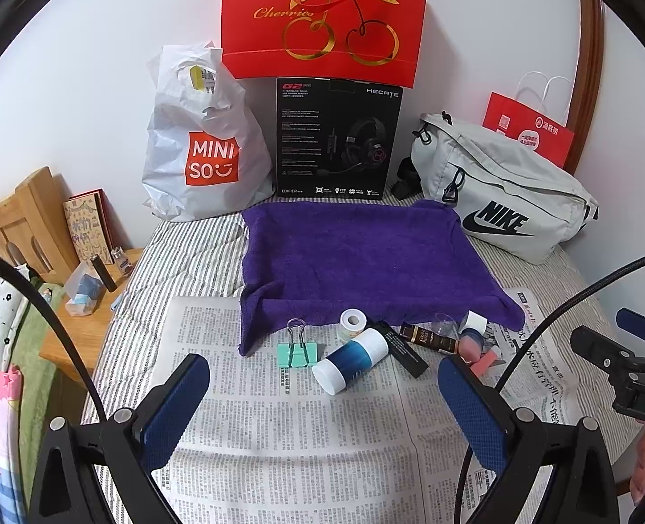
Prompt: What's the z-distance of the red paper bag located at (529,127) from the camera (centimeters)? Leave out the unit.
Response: 40.4

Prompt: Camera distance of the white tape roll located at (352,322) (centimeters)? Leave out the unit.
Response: 29.6

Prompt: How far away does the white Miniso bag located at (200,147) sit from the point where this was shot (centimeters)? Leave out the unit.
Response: 36.0

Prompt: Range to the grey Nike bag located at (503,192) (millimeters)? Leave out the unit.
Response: 396

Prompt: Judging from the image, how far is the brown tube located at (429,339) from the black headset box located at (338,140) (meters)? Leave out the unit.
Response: 0.352

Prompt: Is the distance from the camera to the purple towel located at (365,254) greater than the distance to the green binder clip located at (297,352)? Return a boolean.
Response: true

